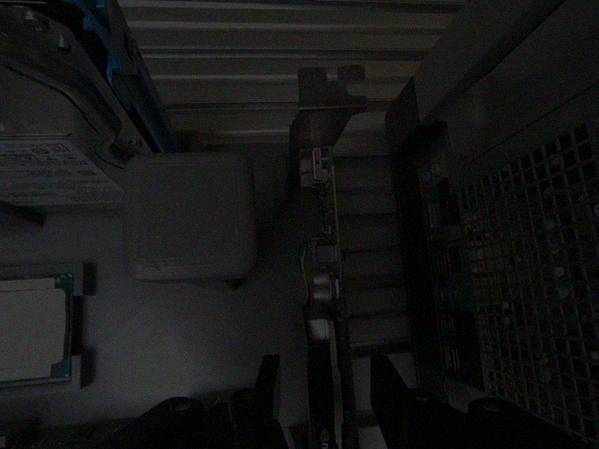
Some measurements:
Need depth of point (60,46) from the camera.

8.3 cm

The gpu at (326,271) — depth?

14.3 cm

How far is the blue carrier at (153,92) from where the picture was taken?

12.7 cm

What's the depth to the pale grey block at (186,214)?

7.8 cm

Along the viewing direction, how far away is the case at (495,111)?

15.4 cm

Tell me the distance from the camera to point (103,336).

19.7 cm

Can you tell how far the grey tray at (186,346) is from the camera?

20.2 cm

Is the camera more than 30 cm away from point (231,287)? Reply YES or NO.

NO

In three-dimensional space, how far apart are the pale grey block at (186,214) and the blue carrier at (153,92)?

7.2 cm

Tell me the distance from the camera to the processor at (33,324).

18.2 cm

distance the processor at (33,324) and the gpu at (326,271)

15.1 cm

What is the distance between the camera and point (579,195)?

11.7 cm

